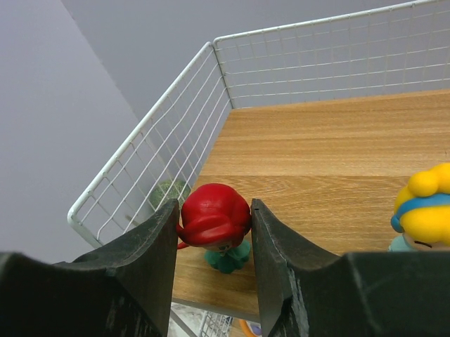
Does reaching the yellow toy @ column 420, row 217 mean moving the hand left or right?
right
Give the straight-line distance between the red-haired toy @ column 216, row 217 and the tool tip. [inches]
1.0 inches
